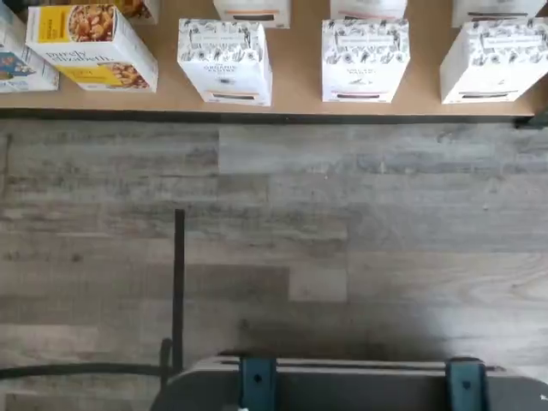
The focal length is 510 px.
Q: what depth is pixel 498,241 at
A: Approximately 92.3 centimetres.
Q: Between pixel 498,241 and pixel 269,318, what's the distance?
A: Around 43.3 centimetres.
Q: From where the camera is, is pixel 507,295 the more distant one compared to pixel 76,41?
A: yes
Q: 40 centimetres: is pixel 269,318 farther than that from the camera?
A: yes
